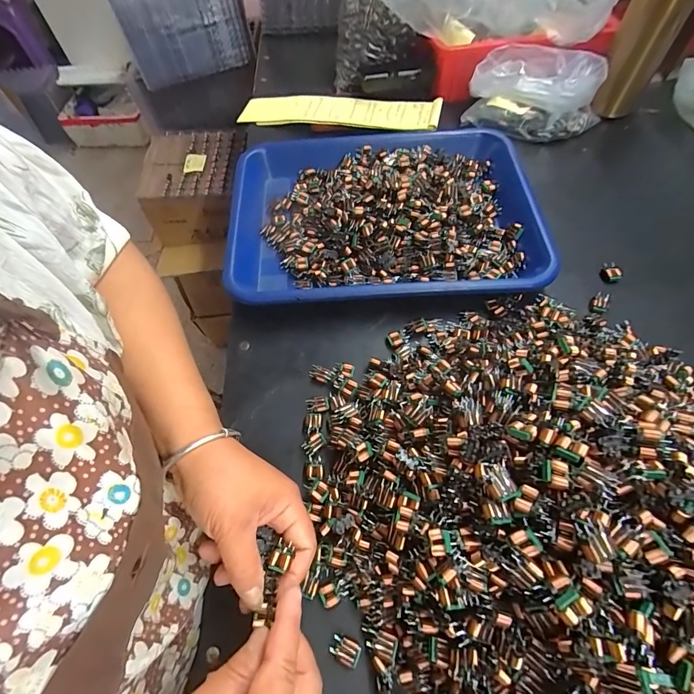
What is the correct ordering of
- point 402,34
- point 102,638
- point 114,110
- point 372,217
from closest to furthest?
point 102,638
point 372,217
point 402,34
point 114,110

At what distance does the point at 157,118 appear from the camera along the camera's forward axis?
0.896 m

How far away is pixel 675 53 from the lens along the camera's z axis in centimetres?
55.4

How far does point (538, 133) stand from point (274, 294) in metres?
0.425

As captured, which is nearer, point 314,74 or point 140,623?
point 140,623

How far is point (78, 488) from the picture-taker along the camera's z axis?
17.3 centimetres

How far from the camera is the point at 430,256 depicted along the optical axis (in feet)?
1.350

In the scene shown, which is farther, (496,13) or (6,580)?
(496,13)

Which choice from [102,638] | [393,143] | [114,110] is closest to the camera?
[102,638]

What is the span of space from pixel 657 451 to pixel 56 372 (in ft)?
1.064

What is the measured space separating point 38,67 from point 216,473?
2226 mm

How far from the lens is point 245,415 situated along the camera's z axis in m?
0.350

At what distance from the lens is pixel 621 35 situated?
0.519 metres

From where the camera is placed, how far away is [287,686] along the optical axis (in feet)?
0.622

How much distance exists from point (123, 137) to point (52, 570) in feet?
6.628

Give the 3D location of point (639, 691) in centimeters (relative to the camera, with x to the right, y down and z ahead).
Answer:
(13.8, 16.3, 18.9)

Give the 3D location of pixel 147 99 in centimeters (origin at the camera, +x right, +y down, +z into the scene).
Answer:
(-46.9, -57.6, 87.8)

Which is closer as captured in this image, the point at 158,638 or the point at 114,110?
the point at 158,638

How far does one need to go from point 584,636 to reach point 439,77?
0.643 meters

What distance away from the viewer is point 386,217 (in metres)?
0.409

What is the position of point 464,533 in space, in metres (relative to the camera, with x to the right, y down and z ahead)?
(0.073, 0.118, 0.245)

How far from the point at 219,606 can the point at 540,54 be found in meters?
0.713

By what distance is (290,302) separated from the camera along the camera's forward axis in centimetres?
38.0
